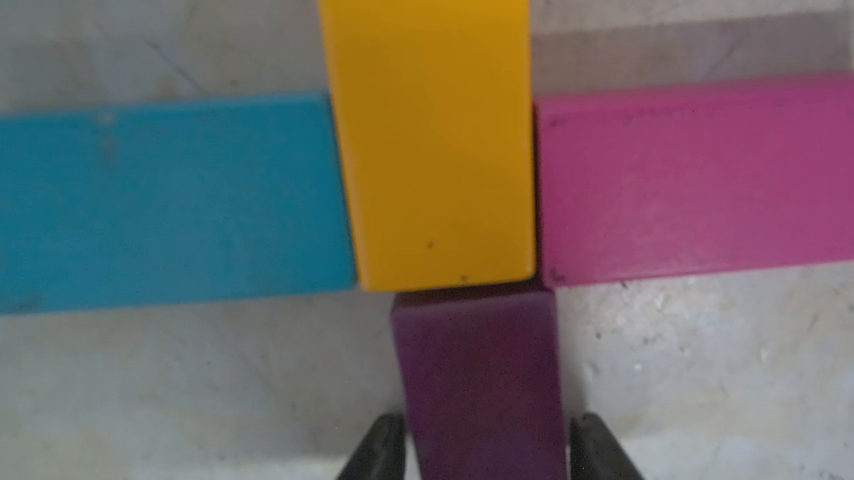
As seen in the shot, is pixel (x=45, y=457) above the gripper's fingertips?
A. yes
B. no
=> B. no
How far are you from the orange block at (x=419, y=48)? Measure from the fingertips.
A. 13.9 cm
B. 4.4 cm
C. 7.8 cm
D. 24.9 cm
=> C. 7.8 cm
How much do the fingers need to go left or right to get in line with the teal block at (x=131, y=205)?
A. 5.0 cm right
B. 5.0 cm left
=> B. 5.0 cm left
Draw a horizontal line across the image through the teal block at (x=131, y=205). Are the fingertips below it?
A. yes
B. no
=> A. yes
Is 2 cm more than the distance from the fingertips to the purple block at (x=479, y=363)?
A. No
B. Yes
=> A. No
